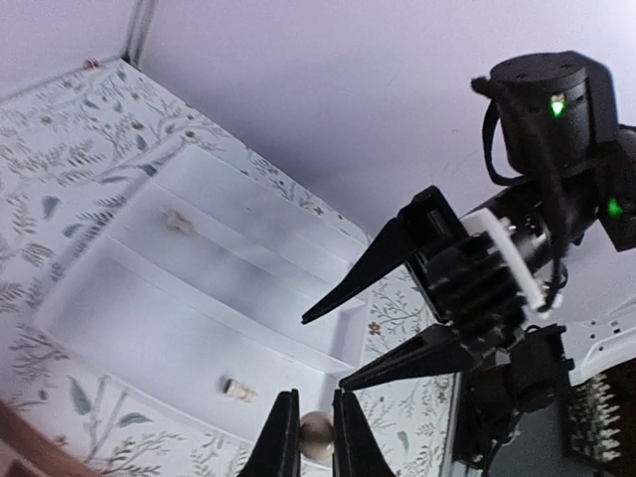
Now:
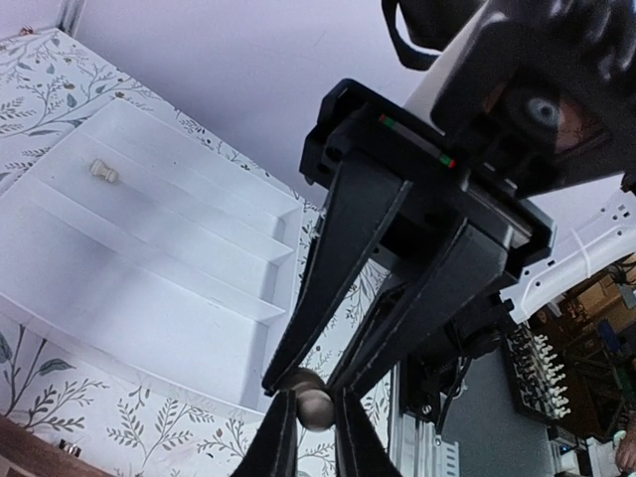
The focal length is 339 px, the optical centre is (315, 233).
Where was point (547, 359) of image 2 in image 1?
[602, 398]
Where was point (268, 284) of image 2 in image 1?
[339, 334]
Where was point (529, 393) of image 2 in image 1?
[580, 436]
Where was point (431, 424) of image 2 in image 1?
[480, 471]
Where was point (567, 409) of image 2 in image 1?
[617, 453]
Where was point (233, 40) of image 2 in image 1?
[303, 77]
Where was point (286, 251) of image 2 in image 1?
[358, 304]
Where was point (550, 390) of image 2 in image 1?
[601, 431]
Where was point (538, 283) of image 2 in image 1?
[601, 348]
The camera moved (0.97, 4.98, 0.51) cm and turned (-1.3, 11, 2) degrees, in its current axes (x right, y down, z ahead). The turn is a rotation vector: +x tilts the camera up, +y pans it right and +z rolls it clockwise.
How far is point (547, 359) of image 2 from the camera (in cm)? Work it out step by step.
Match in image 1: (602, 398)
Lens distortion: too large to triangulate
Depth ≈ 69.5 cm
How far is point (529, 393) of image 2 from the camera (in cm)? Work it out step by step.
Match in image 1: (580, 436)
Lens distortion: too large to triangulate
Depth ≈ 53.6 cm
